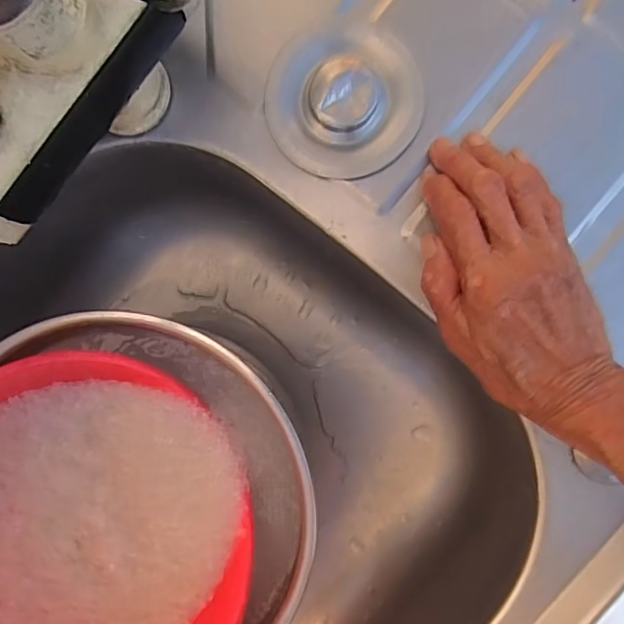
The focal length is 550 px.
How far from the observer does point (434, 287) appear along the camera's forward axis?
0.863 feet

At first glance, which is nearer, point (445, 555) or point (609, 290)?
point (609, 290)

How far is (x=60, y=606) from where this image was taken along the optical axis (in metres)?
0.31

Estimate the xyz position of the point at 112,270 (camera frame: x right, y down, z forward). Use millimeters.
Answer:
(-157, -33, 430)

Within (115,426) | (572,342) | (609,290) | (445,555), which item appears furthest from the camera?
(445,555)

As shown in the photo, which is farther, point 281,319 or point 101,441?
point 281,319

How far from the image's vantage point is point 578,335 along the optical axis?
259mm

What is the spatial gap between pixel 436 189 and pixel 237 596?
249 mm

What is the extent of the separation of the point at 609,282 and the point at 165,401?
10.14 inches

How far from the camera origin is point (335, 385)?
0.44m

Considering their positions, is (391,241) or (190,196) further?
(190,196)

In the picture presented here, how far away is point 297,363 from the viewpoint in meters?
0.44

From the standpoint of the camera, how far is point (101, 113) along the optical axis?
25.8 cm

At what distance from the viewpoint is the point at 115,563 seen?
31.9 centimetres

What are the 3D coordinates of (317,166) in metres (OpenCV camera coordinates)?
(0.003, -0.080, 0.299)

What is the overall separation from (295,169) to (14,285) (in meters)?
0.25

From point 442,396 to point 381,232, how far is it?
159 mm

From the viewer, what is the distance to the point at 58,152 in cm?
25.0

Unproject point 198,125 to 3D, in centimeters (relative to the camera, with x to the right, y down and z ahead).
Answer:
(-6.4, -10.5, 30.9)

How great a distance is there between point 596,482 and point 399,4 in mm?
276

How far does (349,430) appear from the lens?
1.431 feet

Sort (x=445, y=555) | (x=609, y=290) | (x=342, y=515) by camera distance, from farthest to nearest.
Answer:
(x=342, y=515) > (x=445, y=555) > (x=609, y=290)
